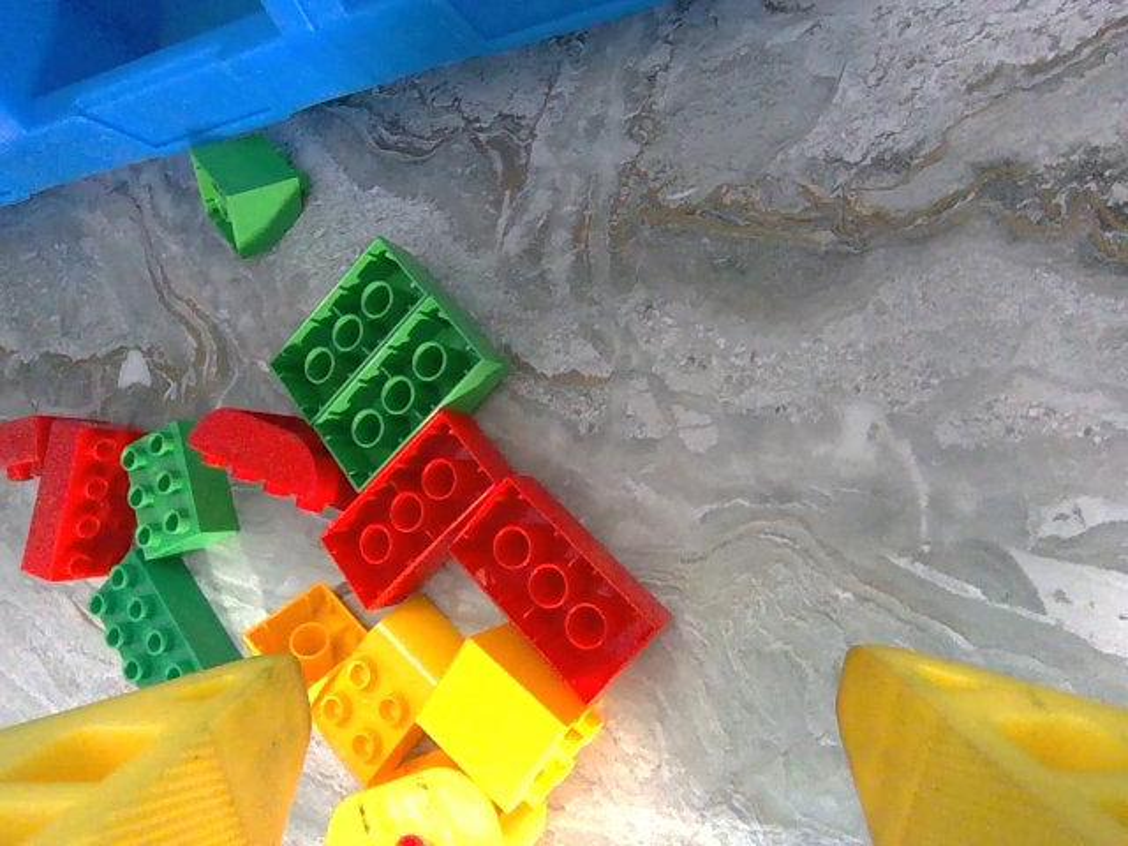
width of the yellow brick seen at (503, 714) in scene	4.7 centimeters
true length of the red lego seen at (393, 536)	6.6 centimeters
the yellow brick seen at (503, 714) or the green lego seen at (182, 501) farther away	The green lego
